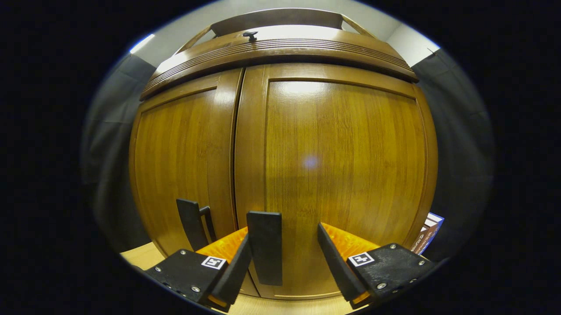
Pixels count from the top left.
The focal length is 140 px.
Q: Compute the depth of pixel (339, 155) in camera coordinates.
A: About 139 mm from the camera.
Q: Depth estimate for pixel (292, 162), please.
A: About 145 mm.
Q: Find the distance between pixel (346, 90) and pixel (292, 162).
A: Approximately 119 mm.
Q: What's the 3D distance pixel (332, 221) to pixel (318, 117)?
A: Best guess: 133 mm.
Q: Tell me the distance between pixel (316, 188) and pixel (339, 155).
A: They're about 47 mm apart.
Q: how far away is pixel (346, 90) from the camera in this shot
A: Approximately 136 mm.
